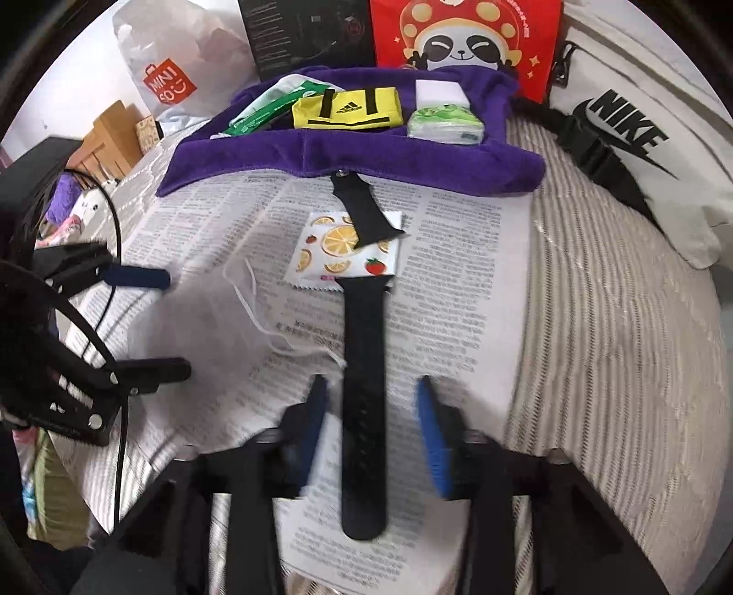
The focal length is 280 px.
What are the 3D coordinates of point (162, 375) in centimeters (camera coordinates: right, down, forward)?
(-11.3, 3.5, 12.0)

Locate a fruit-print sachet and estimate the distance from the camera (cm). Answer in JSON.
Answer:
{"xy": [339, 252], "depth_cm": 16.9}

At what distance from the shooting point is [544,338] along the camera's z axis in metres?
0.133

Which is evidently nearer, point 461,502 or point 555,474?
point 555,474

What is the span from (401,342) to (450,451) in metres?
0.072

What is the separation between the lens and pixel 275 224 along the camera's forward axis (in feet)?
0.620

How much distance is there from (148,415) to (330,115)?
297 mm

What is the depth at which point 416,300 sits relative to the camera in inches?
5.86

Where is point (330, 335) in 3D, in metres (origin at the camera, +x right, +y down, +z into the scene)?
(-0.021, 0.012, 0.145)

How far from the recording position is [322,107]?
0.760 feet

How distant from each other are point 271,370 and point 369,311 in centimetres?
6.0

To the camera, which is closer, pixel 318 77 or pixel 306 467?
pixel 306 467

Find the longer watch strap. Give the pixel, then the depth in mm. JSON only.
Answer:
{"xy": [362, 412], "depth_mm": 124}

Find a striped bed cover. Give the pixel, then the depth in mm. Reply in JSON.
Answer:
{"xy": [609, 348], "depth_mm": 125}

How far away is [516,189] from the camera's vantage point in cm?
17.3

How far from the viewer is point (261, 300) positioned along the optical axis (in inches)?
6.28

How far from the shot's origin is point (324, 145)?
186mm

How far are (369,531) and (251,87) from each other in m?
0.489

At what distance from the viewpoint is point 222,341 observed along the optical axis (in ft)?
0.490

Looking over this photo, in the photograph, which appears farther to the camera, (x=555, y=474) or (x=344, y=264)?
(x=344, y=264)
